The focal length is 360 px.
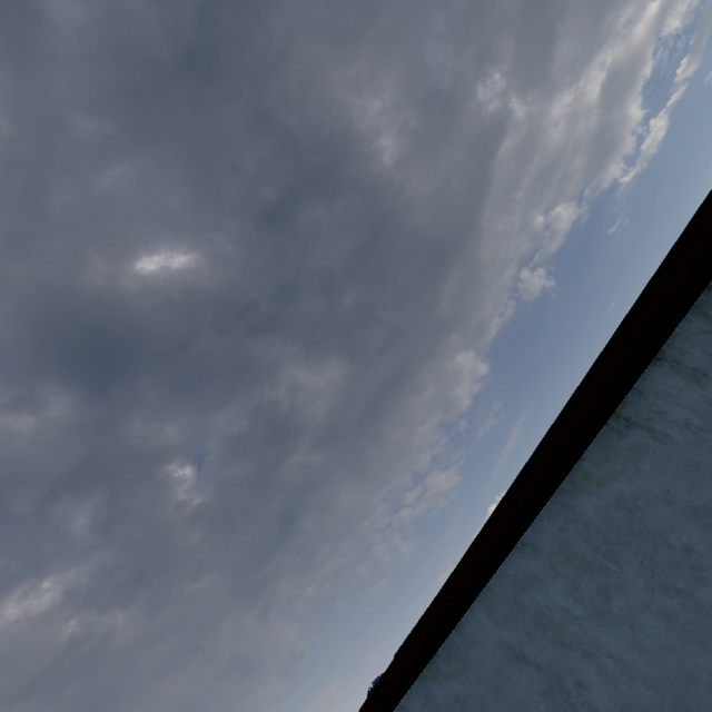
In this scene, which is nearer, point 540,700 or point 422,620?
point 540,700

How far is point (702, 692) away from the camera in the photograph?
2172 millimetres

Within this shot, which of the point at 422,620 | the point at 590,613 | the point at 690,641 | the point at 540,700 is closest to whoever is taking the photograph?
the point at 690,641

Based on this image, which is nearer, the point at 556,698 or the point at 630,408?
the point at 630,408

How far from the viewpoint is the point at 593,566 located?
259 cm

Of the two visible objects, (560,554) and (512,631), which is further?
(512,631)

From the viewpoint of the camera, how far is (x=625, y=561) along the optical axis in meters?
2.45

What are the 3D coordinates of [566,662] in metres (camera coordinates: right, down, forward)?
(1.59, 2.32, 2.69)

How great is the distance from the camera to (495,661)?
308 centimetres

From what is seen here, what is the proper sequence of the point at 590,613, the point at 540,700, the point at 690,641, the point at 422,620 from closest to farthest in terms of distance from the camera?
the point at 690,641 < the point at 590,613 < the point at 540,700 < the point at 422,620

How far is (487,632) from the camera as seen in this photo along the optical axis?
123 inches

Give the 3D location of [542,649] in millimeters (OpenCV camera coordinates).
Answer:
(1474, 2319, 2816)

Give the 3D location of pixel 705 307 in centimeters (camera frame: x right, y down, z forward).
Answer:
(216, -30, 220)

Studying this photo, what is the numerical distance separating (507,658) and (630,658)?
96 centimetres

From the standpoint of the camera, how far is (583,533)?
8.64 ft

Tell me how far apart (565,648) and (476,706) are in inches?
46.0

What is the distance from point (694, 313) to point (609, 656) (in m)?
2.43

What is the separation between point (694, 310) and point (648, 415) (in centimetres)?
72

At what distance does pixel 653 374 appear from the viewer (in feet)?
7.77

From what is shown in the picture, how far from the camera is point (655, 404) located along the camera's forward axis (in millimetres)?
2357

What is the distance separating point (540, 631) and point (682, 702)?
84 centimetres

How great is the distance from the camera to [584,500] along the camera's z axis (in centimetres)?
263

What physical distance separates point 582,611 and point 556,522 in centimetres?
62
